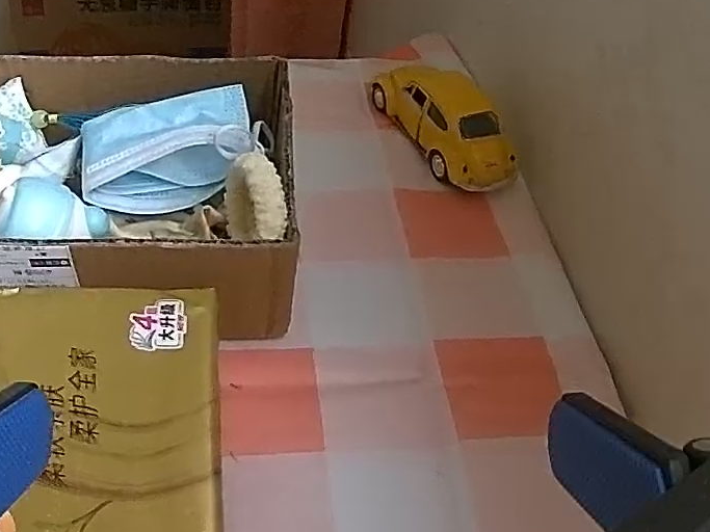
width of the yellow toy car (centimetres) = 5
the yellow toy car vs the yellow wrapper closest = yellow wrapper
